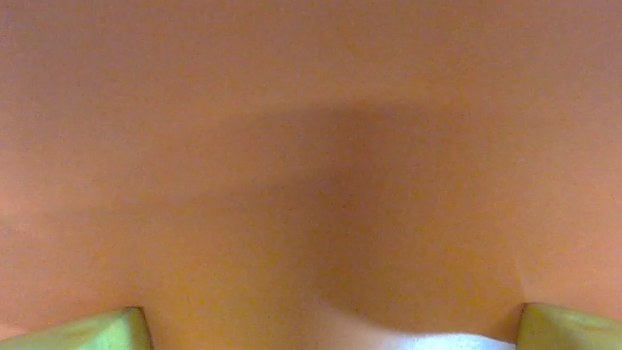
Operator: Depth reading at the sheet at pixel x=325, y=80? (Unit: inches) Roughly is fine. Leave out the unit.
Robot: 3
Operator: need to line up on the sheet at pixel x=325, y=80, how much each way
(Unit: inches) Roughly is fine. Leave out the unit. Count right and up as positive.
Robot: (0, 2)
